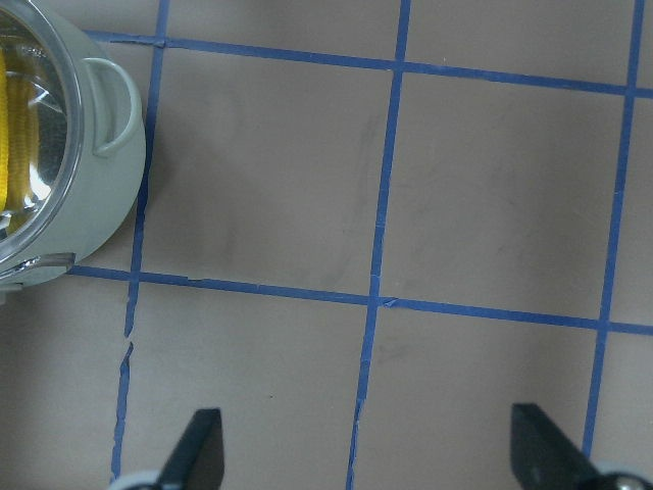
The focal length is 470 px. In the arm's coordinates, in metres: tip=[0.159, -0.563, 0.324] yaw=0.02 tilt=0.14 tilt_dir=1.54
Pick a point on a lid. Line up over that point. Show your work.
Lid: at (37, 74)
Going straight down, the gripper lands at: (341, 314)
Error right in the picture ~ -0.275 m
Error up in the picture ~ 0.231 m
Picture right, in the arm's axes = (cos(yaw), sin(yaw)) = (cos(0.02), sin(0.02)) = (1.000, 0.020)
Picture up, in the arm's axes = (-sin(yaw), cos(yaw)) = (-0.020, 1.000)
Move = error right * picture right + error up * picture up = -0.275 * (1.000, 0.020) + 0.231 * (-0.020, 1.000) = (-0.280, 0.226) m
Target = tip + move = (0.159, -0.563) + (-0.280, 0.226) = (-0.121, -0.337) m
Length of the move = sqrt((-0.280)**2 + 0.226**2) = 0.360 m
Lined up before the move (within 0.02 m)? 0.360 >= 0.02, so no
